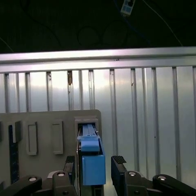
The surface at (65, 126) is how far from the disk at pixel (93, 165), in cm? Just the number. 15.6
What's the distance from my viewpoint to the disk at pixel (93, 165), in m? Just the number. 0.145
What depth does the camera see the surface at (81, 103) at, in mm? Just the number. 306
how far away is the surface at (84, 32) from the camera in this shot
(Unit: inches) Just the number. 45.2
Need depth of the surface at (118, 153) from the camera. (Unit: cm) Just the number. 30.5
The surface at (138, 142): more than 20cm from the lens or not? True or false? true
